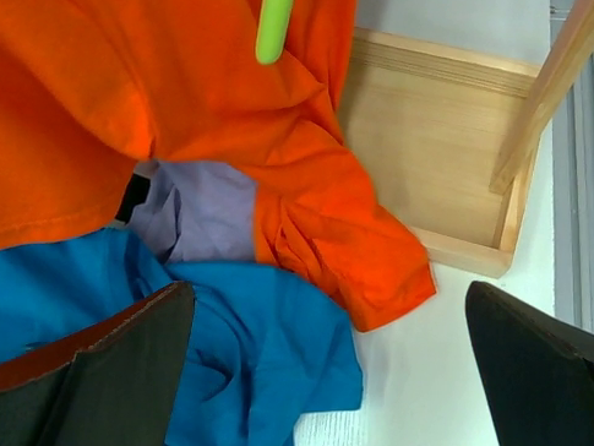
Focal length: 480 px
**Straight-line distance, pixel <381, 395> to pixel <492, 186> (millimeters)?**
about 255 millimeters

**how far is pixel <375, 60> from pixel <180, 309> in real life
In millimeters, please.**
about 515 millimeters

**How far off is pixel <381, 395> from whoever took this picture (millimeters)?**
about 481 millimeters

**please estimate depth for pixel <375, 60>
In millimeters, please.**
about 585 millimeters

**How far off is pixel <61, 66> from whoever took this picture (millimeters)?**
about 229 millimeters

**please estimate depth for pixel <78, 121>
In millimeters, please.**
about 262 millimeters

